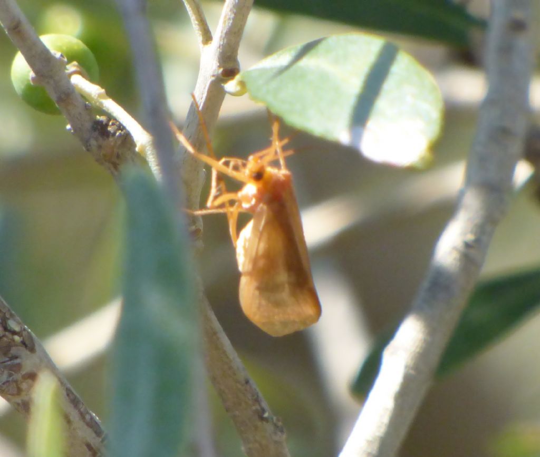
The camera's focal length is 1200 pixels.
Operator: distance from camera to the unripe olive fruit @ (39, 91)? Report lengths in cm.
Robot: 11.5 cm.
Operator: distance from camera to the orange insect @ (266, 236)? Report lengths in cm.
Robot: 13.6 cm.
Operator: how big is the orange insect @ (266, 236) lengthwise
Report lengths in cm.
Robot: 2.6 cm.
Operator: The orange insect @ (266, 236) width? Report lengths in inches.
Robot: 0.3 in.
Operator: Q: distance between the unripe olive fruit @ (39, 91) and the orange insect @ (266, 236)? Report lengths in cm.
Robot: 3.3 cm.
